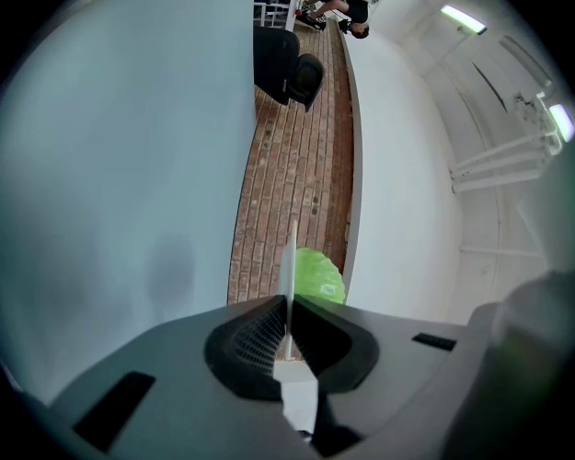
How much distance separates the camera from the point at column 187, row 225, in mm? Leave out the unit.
263

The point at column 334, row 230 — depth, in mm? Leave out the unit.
813

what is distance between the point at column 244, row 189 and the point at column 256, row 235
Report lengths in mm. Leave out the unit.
262

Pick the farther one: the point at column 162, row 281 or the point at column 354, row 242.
point at column 354, row 242

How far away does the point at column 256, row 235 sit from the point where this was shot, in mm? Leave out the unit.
736

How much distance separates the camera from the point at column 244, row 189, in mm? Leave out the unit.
725

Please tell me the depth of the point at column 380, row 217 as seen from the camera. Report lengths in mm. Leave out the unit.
719

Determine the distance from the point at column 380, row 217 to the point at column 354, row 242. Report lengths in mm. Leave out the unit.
224

